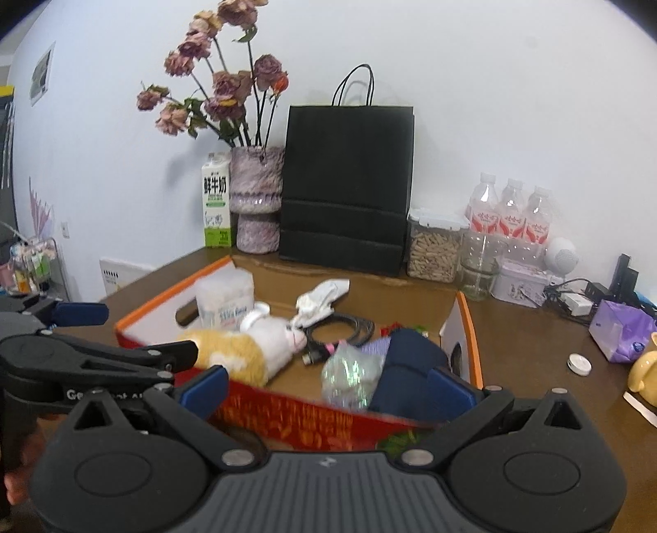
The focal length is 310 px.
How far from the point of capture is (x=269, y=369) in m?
0.279

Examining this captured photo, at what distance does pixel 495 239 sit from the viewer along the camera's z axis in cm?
52.8

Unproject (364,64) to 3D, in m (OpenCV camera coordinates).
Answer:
(0.072, -0.472, 0.491)

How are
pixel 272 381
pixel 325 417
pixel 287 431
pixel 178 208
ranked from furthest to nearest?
pixel 178 208
pixel 272 381
pixel 287 431
pixel 325 417

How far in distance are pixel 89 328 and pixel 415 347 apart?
0.456m

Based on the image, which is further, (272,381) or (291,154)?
(291,154)

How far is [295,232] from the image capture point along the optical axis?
2.021ft

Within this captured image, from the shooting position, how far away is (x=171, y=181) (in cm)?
79.8

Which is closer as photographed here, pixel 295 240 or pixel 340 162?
pixel 340 162

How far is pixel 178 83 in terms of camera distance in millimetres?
659

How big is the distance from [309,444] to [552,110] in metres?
0.738

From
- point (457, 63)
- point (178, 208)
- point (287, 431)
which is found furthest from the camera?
point (178, 208)

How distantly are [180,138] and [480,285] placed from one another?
864mm

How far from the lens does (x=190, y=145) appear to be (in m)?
0.733

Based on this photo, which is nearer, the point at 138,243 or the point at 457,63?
the point at 457,63

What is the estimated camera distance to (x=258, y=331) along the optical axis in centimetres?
29.5

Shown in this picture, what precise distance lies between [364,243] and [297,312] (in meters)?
0.219

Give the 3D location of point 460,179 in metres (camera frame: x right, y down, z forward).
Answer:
(0.277, -0.246, 0.569)

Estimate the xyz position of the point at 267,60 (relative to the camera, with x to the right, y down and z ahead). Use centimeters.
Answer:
(-11.4, -43.0, 42.5)

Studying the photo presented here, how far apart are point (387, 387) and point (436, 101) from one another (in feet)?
1.915

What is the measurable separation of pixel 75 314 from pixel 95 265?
1.300 meters

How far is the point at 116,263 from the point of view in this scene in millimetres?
1029

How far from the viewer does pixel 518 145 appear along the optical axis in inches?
19.39
